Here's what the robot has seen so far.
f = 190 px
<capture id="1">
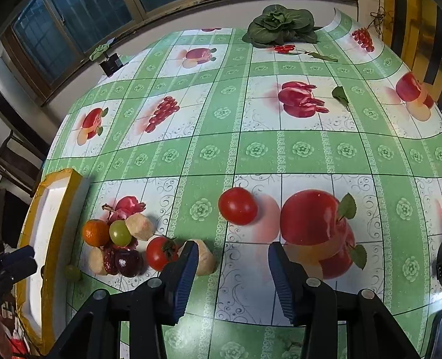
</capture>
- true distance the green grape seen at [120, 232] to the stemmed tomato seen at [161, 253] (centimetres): 6.6
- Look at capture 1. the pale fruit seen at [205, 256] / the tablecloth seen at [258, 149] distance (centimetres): 12.0
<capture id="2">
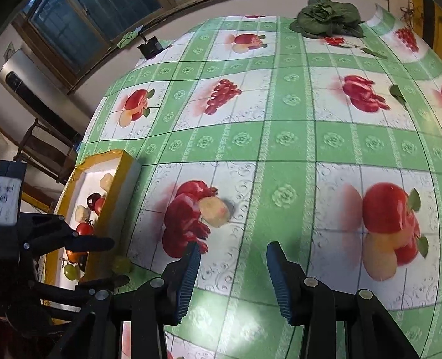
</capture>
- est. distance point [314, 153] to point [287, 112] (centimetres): 6.8
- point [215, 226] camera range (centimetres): 17.7
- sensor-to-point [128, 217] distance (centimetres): 23.5
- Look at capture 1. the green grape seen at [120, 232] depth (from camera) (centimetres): 17.1
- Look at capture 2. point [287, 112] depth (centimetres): 21.6
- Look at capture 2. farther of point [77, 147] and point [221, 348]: point [77, 147]
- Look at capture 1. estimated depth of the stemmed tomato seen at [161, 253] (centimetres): 13.6
